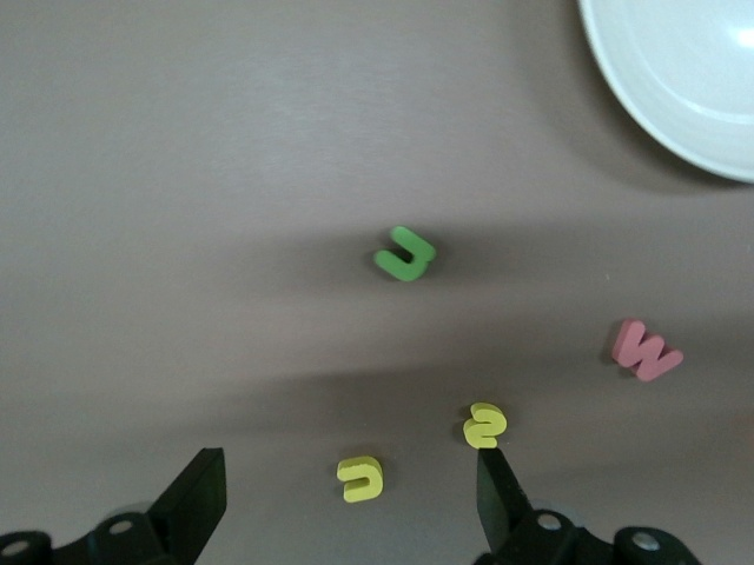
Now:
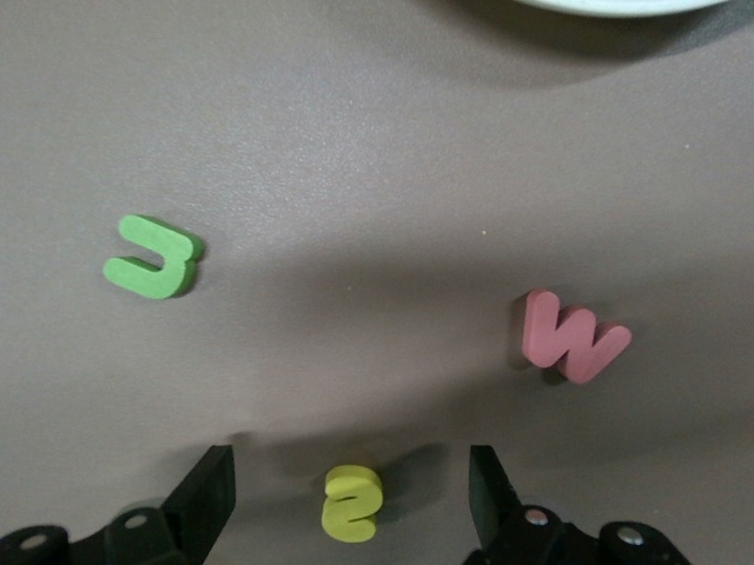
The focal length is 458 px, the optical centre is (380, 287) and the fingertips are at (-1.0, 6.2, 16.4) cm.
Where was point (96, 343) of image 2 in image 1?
[353, 300]
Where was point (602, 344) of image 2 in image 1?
[664, 359]
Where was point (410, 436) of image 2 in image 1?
[528, 392]
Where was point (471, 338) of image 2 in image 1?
[582, 339]
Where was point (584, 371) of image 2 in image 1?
[648, 374]
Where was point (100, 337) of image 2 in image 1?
[357, 296]
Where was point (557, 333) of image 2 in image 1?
[638, 348]
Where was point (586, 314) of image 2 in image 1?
[659, 339]
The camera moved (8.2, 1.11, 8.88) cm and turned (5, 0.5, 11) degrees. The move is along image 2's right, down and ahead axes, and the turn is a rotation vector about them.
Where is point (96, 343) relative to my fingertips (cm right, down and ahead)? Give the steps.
In image 1: (353, 300)
Lens distortion: small
Corrected for the turn = (353, 300) rotated by (-5, -0.5, -11) degrees = (356, 345)
Parallax in x = 356 - 96 = 260 px
Pixels from centre = 356 - 380 = -24 px
Depth = (focal length × move right - pixels from centre × move ahead) / parallax = (458 × 8.2 - (-24) × 8.88) / 260 = (3755.6 - (-213.12)) / 260 = 3968.72 / 260 = 15.3 cm
Right of the camera = (x - centre x) × depth / focal length = (96 - 380) × 15.3 / 458 = -9.5 cm
Down from the camera = (y - centre y) × depth / focal length = (343 - 287) × 15.3 / 458 = 1.9 cm
Offset = (right, down, depth) - fingertips = (-9.5, 1.9, 15.3) - (-1.0, 6.2, 16.4) = (-8.5, -4.3, -1.1) cm
Between the fingers? no
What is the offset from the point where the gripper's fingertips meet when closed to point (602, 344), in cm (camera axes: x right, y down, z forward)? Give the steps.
In image 1: (664, 359)
Lens distortion: small
Corrected for the turn = (664, 359) rotated by (-5, -0.5, -11) degrees = (674, 344)
Parallax in x = 674 - 602 = 72 px
Pixels from centre = 674 - 380 = 294 px
Depth = (focal length × move right - pixels from centre × move ahead) / parallax = (458 × 8.2 - 294 × 8.88) / 72 = (3755.6 - 2610.72) / 72 = 1144.88 / 72 = 15.9 cm
Right of the camera = (x - centre x) × depth / focal length = (602 - 380) × 15.9 / 458 = 7.7 cm
Down from the camera = (y - centre y) × depth / focal length = (344 - 287) × 15.9 / 458 = 2.0 cm
Offset = (right, down, depth) - fingertips = (7.7, 2.0, 15.9) - (-1.0, 6.2, 16.4) = (8.7, -4.2, -0.5) cm
Between the fingers? no
